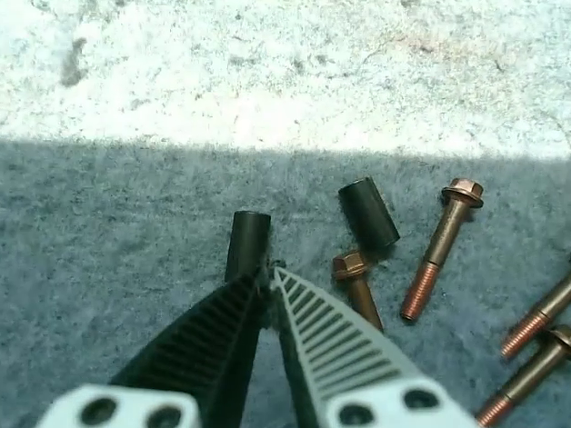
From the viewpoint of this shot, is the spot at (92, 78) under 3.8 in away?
Nope.

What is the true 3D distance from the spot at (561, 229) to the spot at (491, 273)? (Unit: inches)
1.8 in.

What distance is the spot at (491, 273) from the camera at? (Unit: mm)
211 mm.

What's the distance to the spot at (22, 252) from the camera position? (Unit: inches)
7.7 in.

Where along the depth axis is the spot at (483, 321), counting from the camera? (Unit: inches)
8.1 in.

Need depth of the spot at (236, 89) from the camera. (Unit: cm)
21.9 cm.

